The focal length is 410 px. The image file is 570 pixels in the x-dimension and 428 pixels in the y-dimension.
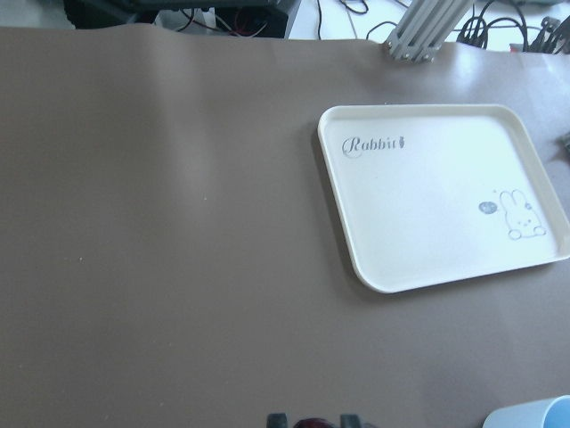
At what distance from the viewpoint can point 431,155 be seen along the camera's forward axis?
51.1cm

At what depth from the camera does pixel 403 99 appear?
53.7 centimetres

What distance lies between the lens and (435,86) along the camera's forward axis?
0.564m

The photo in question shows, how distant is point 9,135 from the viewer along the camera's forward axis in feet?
1.241

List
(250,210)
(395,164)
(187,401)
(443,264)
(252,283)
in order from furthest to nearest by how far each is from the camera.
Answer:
(395,164)
(443,264)
(250,210)
(252,283)
(187,401)

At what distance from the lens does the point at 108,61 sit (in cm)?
43.9

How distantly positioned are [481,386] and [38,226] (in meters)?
0.438

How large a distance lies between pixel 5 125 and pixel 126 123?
0.106m

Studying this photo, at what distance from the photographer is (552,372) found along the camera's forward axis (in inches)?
17.19

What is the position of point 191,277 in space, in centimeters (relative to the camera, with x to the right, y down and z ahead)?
(-8.4, 5.5, 37.3)

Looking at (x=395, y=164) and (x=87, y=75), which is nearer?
(x=87, y=75)

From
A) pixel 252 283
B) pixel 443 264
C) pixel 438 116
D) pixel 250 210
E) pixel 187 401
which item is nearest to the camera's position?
pixel 187 401

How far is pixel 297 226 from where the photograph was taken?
42.3cm

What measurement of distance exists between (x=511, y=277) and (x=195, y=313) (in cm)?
35.4

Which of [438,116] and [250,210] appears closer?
[250,210]

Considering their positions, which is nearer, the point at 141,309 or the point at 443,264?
the point at 141,309

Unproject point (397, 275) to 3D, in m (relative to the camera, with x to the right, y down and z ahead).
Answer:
(0.116, 0.062, 0.430)

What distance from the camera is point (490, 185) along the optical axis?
518 millimetres

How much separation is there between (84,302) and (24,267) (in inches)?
2.21

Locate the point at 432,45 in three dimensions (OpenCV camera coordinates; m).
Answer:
(0.196, -0.227, 0.552)

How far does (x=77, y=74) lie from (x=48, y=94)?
0.037 m

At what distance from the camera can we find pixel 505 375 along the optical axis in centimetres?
41.9

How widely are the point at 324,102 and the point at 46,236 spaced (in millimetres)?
328
